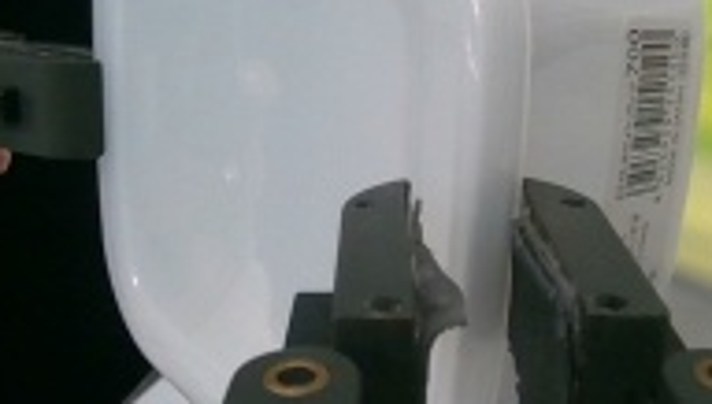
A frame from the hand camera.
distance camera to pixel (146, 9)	18cm
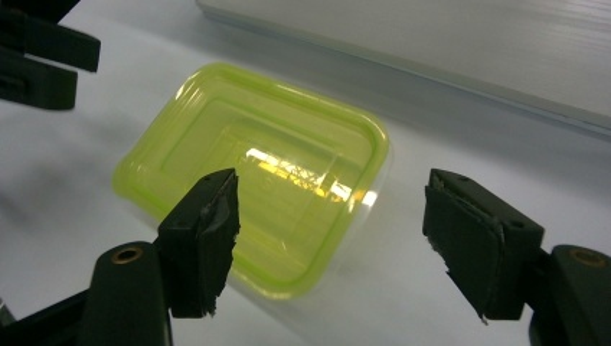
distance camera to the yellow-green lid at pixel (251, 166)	22cm
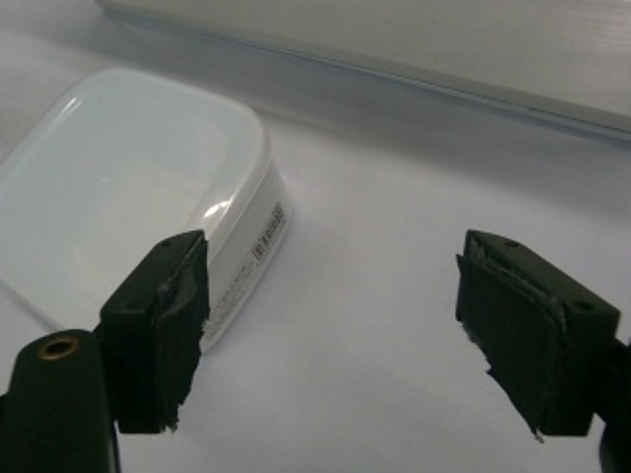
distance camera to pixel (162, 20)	31cm
